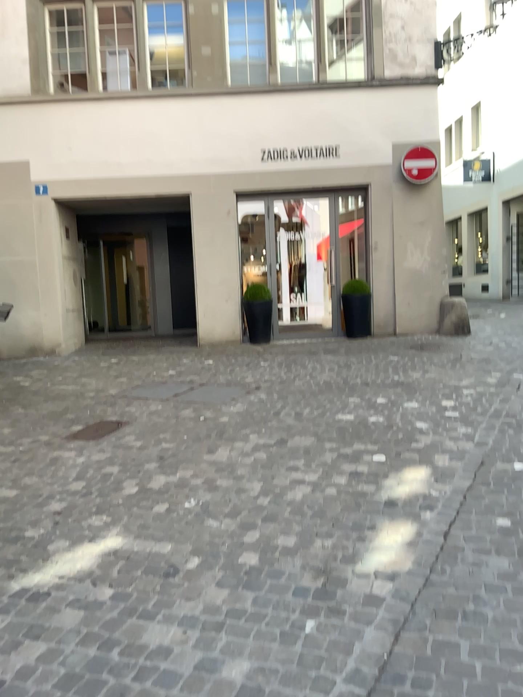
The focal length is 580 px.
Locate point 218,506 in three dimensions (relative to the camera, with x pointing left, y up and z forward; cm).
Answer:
(25, -89, 323)

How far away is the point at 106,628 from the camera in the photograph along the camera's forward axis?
222 centimetres

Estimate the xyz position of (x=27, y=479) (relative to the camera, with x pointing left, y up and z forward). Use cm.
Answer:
(154, -87, 382)

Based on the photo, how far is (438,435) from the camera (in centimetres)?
416

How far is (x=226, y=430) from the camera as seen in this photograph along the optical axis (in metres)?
4.62

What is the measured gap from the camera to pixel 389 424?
14.8 ft

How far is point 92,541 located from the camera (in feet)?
9.57

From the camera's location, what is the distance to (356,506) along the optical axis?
3133 mm

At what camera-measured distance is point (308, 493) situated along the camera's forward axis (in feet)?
11.0

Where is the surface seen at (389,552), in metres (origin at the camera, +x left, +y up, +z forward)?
(-0.58, -0.94, 2.64)

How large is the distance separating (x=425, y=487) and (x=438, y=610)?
45.7 inches

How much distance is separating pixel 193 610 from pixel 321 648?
55cm

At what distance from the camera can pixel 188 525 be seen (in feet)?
9.94

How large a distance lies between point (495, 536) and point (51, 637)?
77.1 inches

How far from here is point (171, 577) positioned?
255 cm

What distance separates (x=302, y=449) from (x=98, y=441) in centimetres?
161

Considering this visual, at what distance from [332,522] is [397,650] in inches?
38.6
